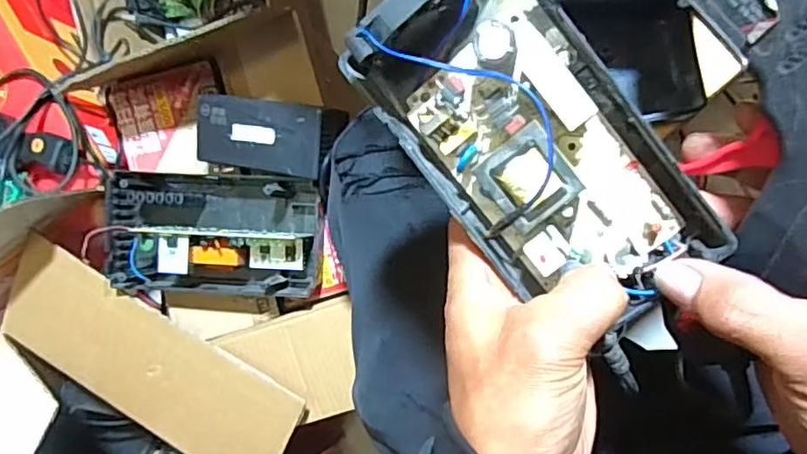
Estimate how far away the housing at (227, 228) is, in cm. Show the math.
Edges: (106, 226), (323, 238)
Actual size: about 22.9 cm
Size in pixels = sqrt((323 - 106)^2 + (238 - 226)^2) = 217 px
Focal length: about 620 px
Distance = focal length * actual size / size in pixels = 620 * 22.9 / 217 = 65.4 cm
